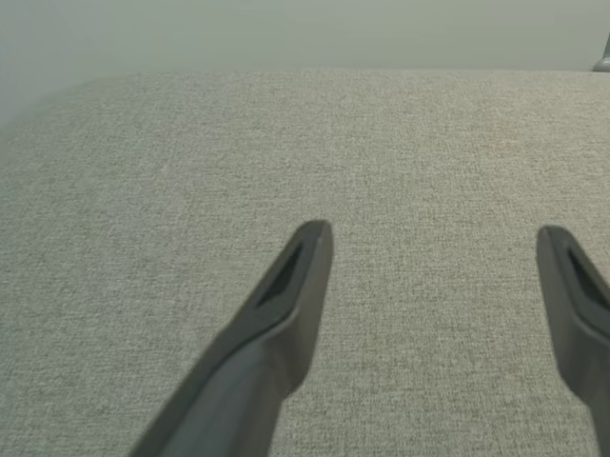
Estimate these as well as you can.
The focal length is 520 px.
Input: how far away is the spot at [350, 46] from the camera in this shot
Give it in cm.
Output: 65.9 cm
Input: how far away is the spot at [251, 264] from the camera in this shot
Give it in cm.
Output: 26.7 cm
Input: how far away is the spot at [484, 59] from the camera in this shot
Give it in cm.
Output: 65.9 cm
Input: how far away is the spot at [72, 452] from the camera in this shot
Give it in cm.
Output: 21.5 cm
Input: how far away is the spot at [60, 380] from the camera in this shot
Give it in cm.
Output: 23.8 cm
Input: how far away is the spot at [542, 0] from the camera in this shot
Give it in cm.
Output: 60.2 cm
